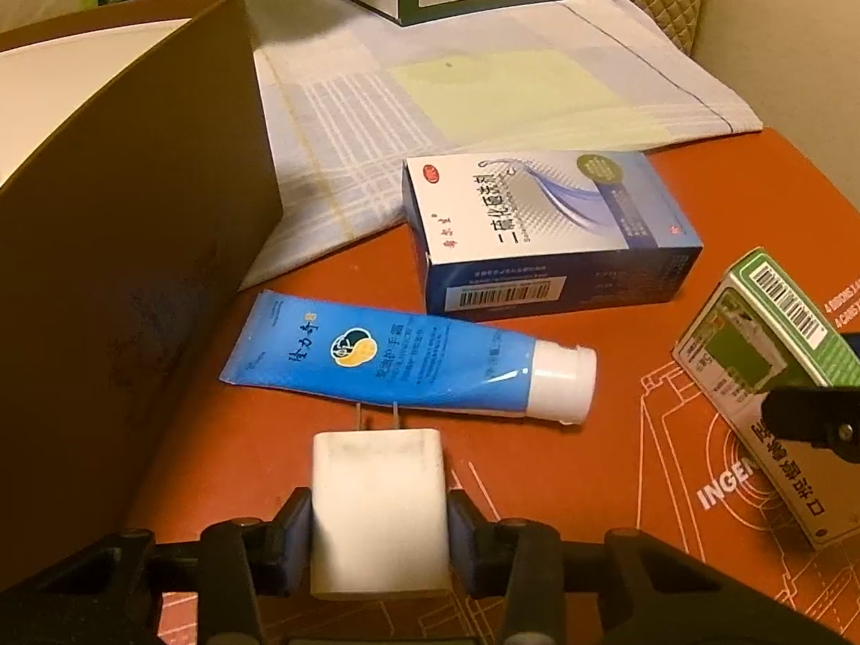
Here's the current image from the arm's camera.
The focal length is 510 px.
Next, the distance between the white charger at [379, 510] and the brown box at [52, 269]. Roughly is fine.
The distance is about 0.11m.

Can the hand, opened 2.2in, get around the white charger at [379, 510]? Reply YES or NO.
YES.

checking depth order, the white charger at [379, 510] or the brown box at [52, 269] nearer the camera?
It looks like the brown box is nearer.

